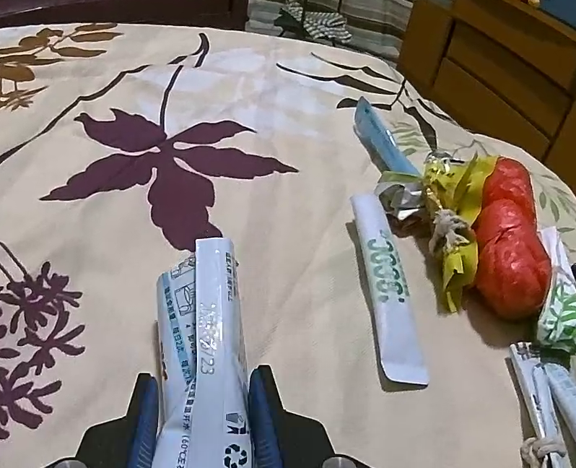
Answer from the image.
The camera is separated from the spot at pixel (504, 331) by 19 centimeters.
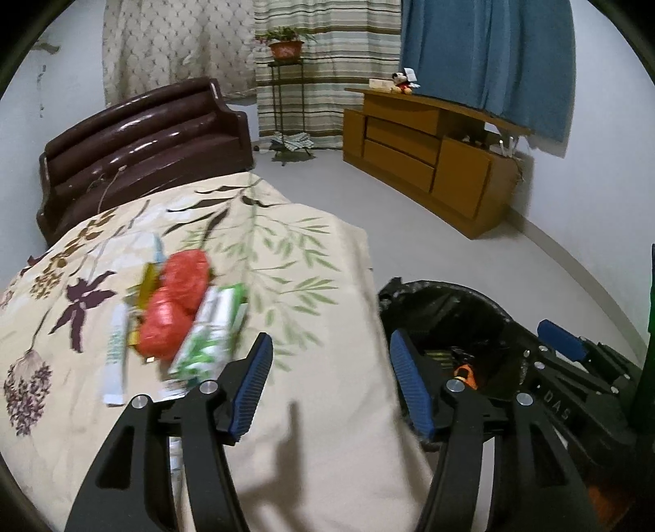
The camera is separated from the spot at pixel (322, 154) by 223 centimeters.
